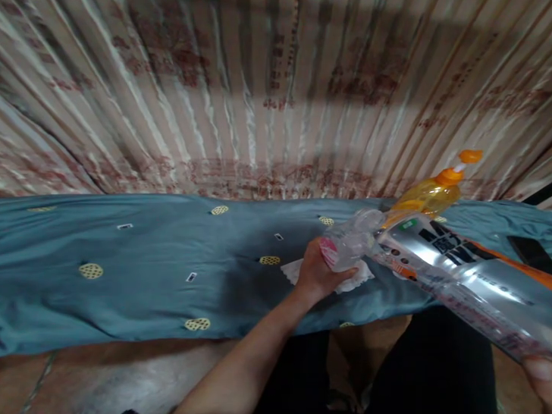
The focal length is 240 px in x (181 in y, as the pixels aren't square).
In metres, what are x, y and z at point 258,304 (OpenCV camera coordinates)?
(-0.028, 0.214, 0.388)

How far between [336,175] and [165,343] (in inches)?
39.43

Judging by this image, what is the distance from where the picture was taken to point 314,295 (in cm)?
32.9

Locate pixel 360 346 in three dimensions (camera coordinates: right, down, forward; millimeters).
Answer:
(272, 594, 690)

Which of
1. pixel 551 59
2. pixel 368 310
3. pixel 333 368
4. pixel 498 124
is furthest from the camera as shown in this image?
pixel 498 124

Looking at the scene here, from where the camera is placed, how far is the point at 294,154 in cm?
106.7

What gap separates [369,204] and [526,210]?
0.436 meters

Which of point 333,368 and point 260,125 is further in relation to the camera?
point 260,125

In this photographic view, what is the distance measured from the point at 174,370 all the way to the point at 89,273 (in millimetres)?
497

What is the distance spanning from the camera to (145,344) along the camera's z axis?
71.6 centimetres

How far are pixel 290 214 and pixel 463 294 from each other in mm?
429

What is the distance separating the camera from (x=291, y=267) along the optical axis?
448 millimetres

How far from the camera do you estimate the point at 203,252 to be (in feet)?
1.584

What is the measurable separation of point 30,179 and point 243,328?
1.249m

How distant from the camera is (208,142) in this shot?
40.32 inches

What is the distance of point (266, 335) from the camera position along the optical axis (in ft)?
0.924

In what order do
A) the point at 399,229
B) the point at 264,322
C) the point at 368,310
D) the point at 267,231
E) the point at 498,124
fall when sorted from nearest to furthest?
1. the point at 399,229
2. the point at 264,322
3. the point at 368,310
4. the point at 267,231
5. the point at 498,124

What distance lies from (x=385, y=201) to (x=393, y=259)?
436 mm

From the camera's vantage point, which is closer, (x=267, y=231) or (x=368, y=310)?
(x=368, y=310)

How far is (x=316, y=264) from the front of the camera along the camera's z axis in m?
0.368

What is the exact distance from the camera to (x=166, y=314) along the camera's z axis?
0.380m

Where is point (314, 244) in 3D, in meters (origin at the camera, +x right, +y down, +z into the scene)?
(0.064, 0.081, 0.380)

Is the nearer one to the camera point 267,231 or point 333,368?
point 267,231
